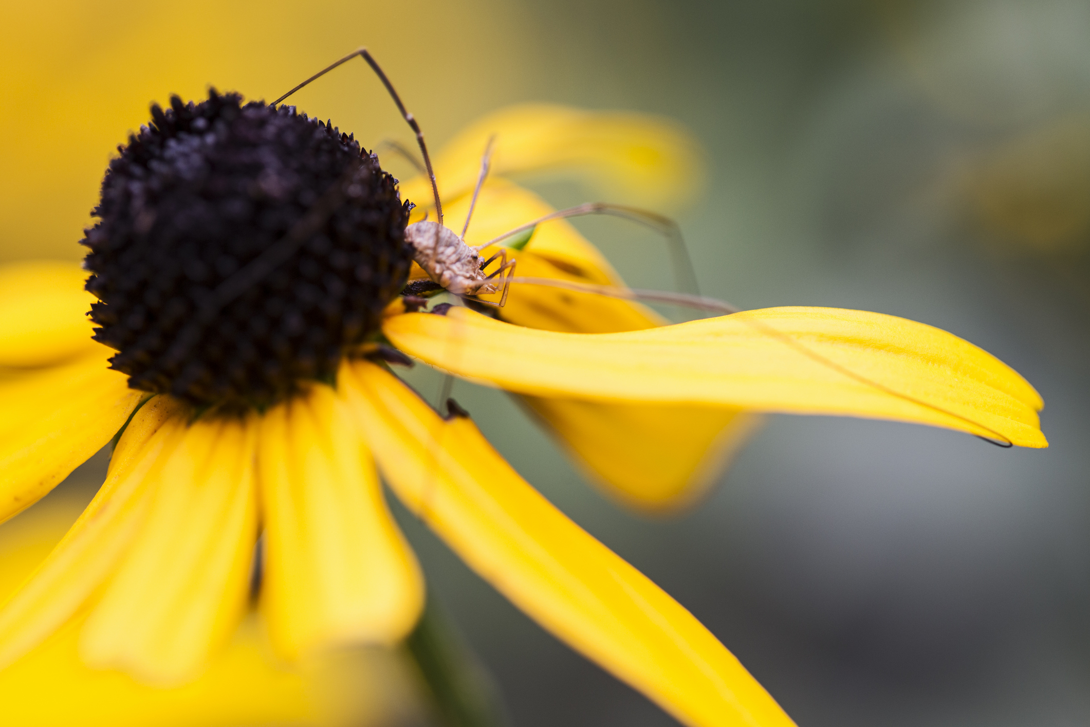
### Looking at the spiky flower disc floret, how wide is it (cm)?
The estimated width of the spiky flower disc floret is 1.5 centimeters.

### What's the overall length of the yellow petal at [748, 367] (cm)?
The estimate for the length of the yellow petal at [748, 367] is 2.7 centimeters.

